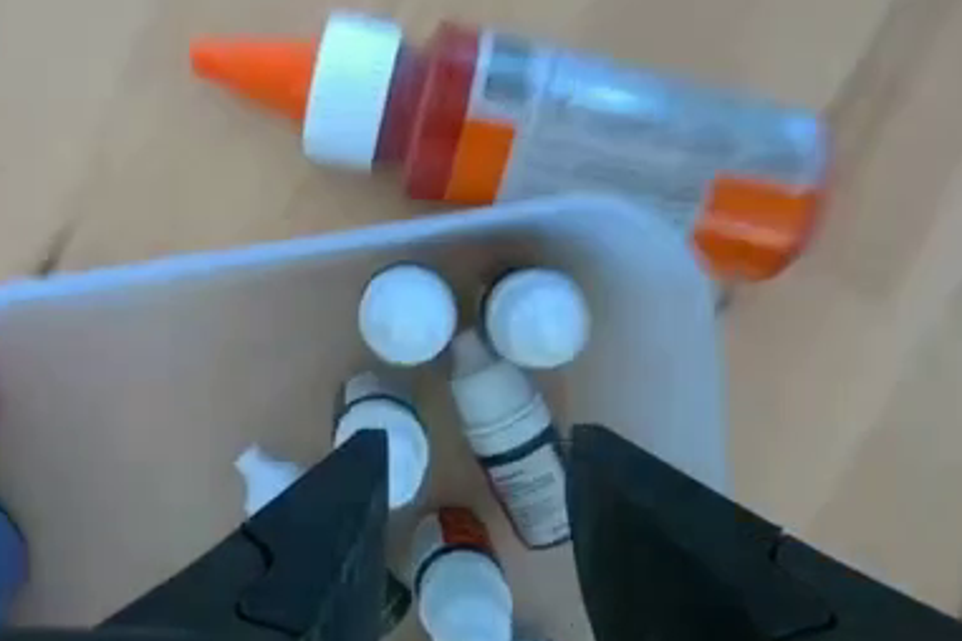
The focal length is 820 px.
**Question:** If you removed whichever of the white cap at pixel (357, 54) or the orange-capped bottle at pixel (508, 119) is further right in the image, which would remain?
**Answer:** the white cap

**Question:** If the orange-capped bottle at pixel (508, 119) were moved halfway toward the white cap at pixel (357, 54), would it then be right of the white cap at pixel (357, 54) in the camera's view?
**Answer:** yes

